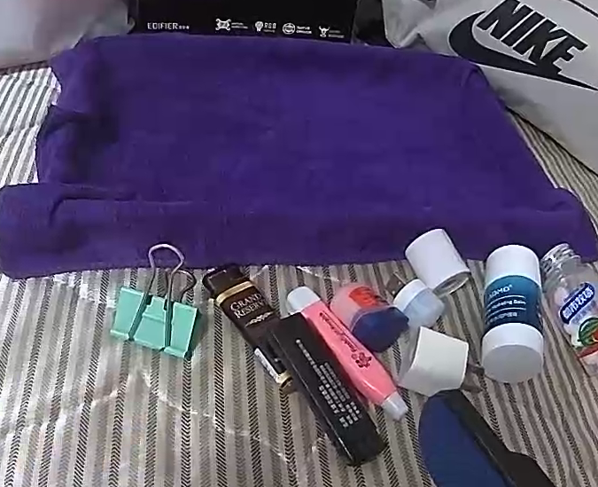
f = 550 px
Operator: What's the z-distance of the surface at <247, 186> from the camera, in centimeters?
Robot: 35.2 cm.
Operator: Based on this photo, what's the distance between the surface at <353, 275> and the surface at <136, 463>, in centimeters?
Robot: 16.3 cm.
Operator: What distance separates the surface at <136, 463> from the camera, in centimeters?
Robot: 22.4 cm.
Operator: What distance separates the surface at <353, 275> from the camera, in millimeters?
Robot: 322 mm.
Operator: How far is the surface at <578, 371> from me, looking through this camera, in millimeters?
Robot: 299 mm.
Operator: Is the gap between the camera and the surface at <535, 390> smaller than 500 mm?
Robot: Yep.
